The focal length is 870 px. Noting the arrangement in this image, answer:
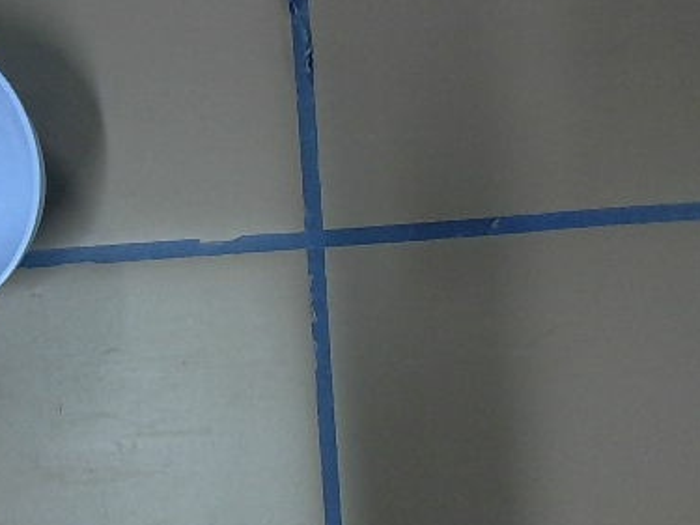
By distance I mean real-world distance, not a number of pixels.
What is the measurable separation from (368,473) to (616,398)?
0.493 ft

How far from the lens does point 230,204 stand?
0.485 metres

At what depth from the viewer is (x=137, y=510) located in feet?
1.613

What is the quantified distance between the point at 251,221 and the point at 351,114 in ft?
0.265

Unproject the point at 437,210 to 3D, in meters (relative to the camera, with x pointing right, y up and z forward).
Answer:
(0.049, 0.029, 0.493)

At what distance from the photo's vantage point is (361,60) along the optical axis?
485 millimetres

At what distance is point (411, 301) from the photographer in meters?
0.495

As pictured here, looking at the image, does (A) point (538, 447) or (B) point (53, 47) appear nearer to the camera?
(B) point (53, 47)

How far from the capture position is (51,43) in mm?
474

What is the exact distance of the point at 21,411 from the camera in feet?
1.588

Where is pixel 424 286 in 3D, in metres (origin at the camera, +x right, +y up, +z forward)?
(0.042, -0.014, 0.495)

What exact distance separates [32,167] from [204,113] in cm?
10.6

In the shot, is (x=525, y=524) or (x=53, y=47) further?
(x=525, y=524)

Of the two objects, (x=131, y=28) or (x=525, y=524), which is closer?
(x=131, y=28)

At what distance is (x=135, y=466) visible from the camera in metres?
0.490

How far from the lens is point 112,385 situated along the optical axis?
1.596 ft

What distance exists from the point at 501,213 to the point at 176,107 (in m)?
0.190

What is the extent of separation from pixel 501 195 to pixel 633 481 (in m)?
0.186

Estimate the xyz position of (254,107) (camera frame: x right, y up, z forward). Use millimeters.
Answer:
(-53, 85, 483)

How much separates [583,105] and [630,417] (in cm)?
18.0

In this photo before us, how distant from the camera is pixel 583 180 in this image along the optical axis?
497mm
